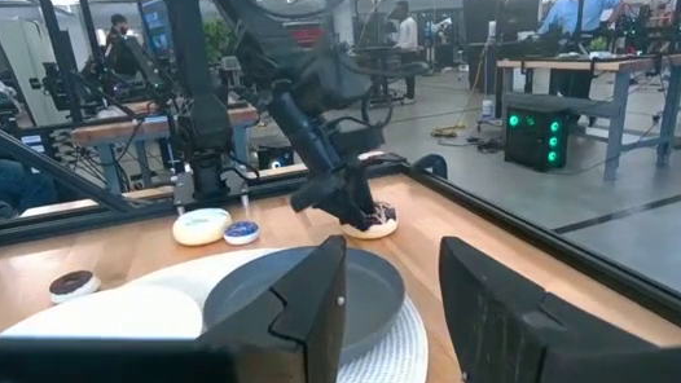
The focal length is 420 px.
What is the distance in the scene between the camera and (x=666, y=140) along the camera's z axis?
10.451ft

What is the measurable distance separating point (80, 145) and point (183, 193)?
1.475 m

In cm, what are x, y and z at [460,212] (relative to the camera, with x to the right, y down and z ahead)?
(17.9, 3.2, 62.3)

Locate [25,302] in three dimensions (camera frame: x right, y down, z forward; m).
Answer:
(-0.357, 0.126, 0.479)

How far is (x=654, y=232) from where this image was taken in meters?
2.137

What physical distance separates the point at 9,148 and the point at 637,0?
417.2 centimetres

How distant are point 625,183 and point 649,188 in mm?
138

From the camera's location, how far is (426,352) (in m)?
0.336

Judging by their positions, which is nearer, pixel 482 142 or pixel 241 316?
pixel 241 316

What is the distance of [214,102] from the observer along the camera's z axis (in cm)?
67.7

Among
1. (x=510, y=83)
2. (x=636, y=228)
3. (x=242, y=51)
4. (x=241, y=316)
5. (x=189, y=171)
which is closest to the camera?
(x=241, y=316)

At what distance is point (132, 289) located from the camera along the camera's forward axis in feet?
1.520

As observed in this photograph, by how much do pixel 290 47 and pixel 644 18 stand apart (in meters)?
3.758

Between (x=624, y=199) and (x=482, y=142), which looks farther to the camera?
(x=482, y=142)

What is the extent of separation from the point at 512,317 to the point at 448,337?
31.7 centimetres

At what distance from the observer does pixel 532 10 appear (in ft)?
11.095

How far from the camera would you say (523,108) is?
3221mm

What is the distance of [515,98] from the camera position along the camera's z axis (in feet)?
10.959

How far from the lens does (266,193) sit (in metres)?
0.759

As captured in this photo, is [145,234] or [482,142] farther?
[482,142]

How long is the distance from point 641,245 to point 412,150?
1905mm

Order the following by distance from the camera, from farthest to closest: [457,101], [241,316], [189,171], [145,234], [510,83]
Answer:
[457,101]
[510,83]
[189,171]
[145,234]
[241,316]

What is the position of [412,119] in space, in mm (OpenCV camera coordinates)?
(759, -757, 4419)
